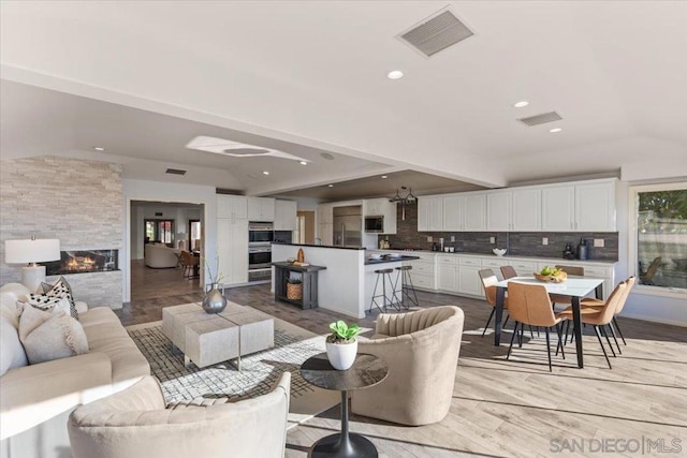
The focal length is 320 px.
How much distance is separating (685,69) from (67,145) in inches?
283

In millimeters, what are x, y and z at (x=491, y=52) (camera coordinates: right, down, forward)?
(1129, -1355, 2475)

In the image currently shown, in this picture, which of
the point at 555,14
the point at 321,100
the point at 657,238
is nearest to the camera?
the point at 555,14

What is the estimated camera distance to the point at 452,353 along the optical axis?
8.02ft

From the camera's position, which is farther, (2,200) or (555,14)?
(2,200)

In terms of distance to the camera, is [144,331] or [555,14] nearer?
[555,14]

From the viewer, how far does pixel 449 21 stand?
6.99ft

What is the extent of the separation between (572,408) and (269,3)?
3.67m

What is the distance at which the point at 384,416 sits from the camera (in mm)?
2436

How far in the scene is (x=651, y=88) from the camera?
293cm

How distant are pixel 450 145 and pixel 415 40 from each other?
2.86 metres

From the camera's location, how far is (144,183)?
6996mm

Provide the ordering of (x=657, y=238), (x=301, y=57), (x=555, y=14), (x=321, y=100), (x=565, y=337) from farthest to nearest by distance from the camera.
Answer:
1. (x=657, y=238)
2. (x=565, y=337)
3. (x=321, y=100)
4. (x=301, y=57)
5. (x=555, y=14)

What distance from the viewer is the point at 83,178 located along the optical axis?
5586 millimetres

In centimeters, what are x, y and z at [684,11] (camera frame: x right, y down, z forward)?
(200, -128, 190)

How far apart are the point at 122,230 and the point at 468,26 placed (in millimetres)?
6834

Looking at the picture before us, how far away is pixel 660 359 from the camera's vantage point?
3543mm

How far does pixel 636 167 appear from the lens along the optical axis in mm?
5148

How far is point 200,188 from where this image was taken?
784 cm

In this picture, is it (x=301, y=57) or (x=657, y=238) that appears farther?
(x=657, y=238)

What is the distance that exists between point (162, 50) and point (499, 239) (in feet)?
22.1

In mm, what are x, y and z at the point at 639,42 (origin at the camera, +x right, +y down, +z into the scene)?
(2053, -1297, 2246)

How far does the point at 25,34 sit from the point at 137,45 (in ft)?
1.84
